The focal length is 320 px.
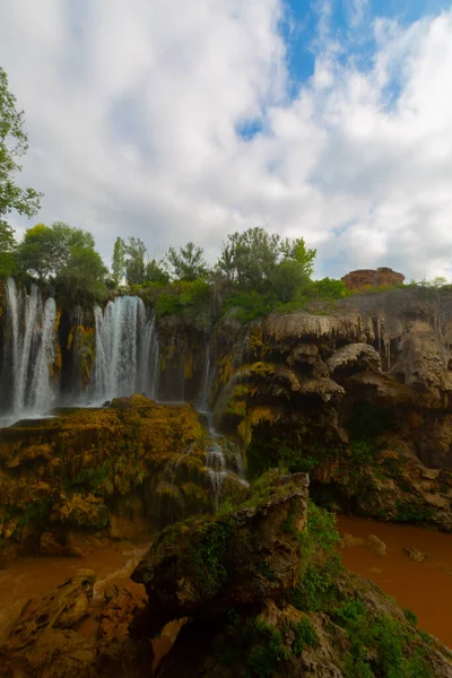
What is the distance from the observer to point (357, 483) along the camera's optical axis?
43.4 feet

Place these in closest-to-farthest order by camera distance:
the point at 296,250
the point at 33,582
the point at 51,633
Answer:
the point at 51,633 < the point at 33,582 < the point at 296,250

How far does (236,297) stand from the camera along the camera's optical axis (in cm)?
1895

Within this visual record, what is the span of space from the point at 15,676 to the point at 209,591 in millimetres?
3665

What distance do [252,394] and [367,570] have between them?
684cm

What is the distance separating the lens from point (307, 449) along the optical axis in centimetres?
1385

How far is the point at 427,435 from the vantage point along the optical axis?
13.8 meters

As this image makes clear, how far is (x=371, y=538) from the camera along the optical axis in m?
10.9

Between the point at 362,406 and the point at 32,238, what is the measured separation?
63.3 feet

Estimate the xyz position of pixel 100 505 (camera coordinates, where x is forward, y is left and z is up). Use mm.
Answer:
(10172, 4063, -5374)

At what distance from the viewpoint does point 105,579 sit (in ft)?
27.5

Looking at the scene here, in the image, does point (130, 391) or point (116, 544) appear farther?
point (130, 391)

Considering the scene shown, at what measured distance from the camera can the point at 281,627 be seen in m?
4.52

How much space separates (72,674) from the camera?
511 cm

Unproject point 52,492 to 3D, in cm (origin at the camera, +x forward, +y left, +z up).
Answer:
(990, 544, -480)

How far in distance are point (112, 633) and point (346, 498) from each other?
10258 millimetres

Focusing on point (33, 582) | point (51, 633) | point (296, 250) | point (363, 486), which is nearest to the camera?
point (51, 633)

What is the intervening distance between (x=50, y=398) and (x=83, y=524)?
7690 millimetres

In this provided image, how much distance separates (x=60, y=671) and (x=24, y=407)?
11.8 meters

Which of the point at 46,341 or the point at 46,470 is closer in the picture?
the point at 46,470

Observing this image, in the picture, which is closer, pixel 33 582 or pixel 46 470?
pixel 33 582

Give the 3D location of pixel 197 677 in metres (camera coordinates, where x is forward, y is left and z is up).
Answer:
(4.62, 0.42, -4.95)

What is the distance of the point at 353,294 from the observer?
18.4 m
